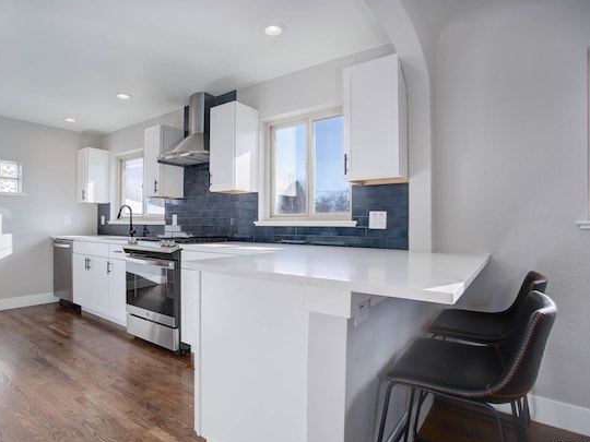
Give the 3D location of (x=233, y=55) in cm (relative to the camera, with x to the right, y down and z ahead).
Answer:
(-49, -129, 258)

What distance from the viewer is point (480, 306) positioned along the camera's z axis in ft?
7.06

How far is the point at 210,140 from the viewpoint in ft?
10.1

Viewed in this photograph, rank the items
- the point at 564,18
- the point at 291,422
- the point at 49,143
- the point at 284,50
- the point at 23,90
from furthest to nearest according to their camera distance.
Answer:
1. the point at 49,143
2. the point at 23,90
3. the point at 284,50
4. the point at 564,18
5. the point at 291,422

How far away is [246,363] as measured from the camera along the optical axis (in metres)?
1.36

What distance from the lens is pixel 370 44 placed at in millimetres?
2450

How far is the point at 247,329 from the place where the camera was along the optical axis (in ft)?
4.45

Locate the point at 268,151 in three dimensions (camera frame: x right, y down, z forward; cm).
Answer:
(-26, -66, 315)

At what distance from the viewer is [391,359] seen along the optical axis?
61.0 inches

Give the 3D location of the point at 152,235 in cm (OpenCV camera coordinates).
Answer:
(-181, 18, 410)

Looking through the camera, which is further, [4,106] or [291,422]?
[4,106]

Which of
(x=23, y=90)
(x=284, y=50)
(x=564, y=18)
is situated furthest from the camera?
(x=23, y=90)

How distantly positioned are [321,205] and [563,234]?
5.13ft

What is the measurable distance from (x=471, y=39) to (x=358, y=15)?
73cm

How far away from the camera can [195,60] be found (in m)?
2.64

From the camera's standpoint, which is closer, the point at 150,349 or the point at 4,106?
the point at 150,349

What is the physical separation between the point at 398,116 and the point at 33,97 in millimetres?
3671

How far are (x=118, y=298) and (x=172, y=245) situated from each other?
1.14m

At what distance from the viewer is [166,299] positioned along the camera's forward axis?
277cm

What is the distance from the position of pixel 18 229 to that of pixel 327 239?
4.02 m

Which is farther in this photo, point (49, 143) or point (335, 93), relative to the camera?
point (49, 143)

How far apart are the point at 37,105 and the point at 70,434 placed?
3.55 meters

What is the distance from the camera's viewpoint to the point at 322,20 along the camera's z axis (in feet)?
7.07
